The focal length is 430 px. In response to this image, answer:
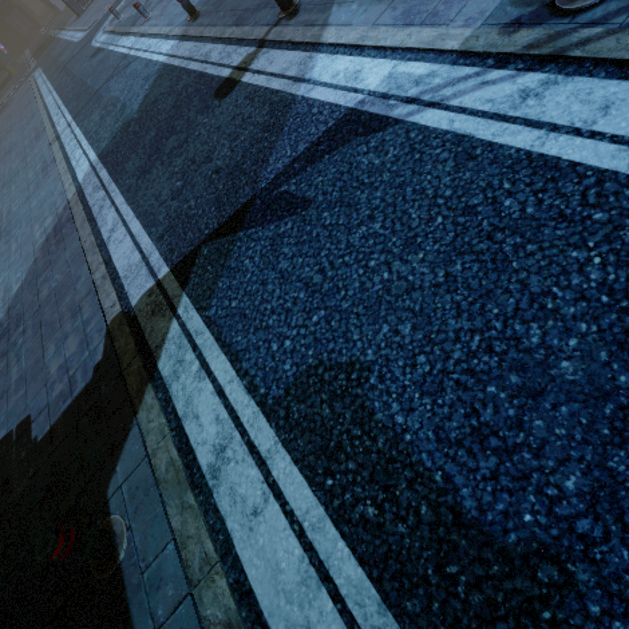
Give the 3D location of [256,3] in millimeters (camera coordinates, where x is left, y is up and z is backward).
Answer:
(1156, 6167, -7977)

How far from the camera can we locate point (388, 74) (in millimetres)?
4439

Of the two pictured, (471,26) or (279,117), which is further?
(279,117)

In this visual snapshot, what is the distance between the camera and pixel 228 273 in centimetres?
450

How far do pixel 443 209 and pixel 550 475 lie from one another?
1.92m

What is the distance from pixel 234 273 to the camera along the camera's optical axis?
14.6 ft

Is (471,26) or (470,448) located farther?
(471,26)

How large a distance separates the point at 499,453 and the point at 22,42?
7984 centimetres

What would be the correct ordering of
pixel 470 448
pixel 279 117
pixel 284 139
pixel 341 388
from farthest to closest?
1. pixel 279 117
2. pixel 284 139
3. pixel 341 388
4. pixel 470 448

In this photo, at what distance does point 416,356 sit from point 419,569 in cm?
118

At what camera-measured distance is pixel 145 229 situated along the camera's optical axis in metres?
6.20

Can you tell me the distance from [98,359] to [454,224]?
14.3 feet

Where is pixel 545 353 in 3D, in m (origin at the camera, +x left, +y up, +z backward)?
(-1.28, -0.21, -2.46)

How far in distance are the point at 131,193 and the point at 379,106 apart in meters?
4.81

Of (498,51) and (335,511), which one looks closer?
(335,511)

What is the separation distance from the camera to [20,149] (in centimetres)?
1623

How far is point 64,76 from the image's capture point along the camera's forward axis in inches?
749

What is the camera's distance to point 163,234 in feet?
18.9

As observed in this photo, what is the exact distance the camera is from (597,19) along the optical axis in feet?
10.6

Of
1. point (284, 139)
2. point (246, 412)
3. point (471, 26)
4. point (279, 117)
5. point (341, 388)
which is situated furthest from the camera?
point (279, 117)

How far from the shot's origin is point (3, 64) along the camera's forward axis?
4286cm

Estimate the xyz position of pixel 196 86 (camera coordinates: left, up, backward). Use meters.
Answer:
(2.27, 4.38, -7.79)

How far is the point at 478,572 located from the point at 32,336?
22.9ft
